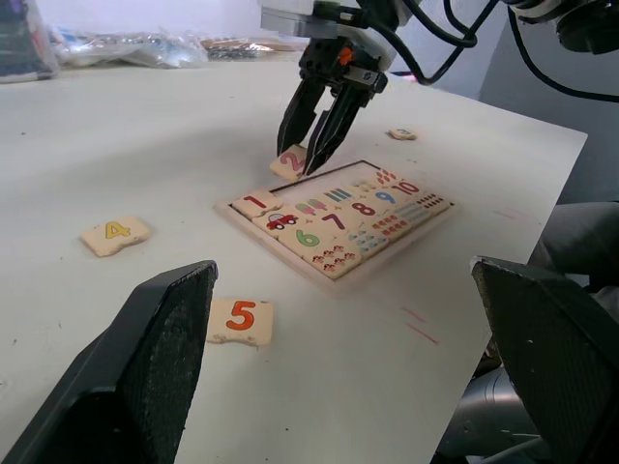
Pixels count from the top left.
Q: Estimate how far the surface at 339,174 lies from the surface at 338,450 in the physical scene. Report lengths in metres. Leave out the unit.
A: 0.274
Q: Now find how far the surface at 361,379 is from the surface at 302,324. Report lengths in metres. Leave out the unit.
A: 0.045
Q: What is the direct line distance between the surface at 88,259 and the surface at 237,61? Report lengths in metres. Leave out the unit.
A: 0.633
